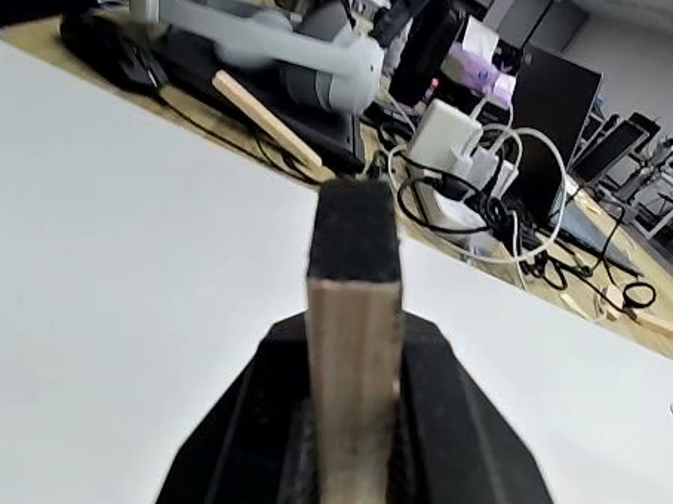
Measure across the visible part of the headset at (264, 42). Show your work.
True size: about 28.4 cm
Edge pixels: (130, 14), (381, 67)
Size in pixels = sqrt((381 - 130)^2 + (67 - 14)^2) = 257 px
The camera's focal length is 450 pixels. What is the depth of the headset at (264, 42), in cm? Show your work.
Depth = focal length * true size / size in pixels = 450 * 28.4 / 257 = 49.7 cm
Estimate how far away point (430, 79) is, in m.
1.052
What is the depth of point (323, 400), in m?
0.063
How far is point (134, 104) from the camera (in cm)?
41.3
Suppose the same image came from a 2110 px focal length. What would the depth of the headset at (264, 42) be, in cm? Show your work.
Depth = focal length * true size / size in pixels = 2110 * 28.4 / 257 = 233.2 cm
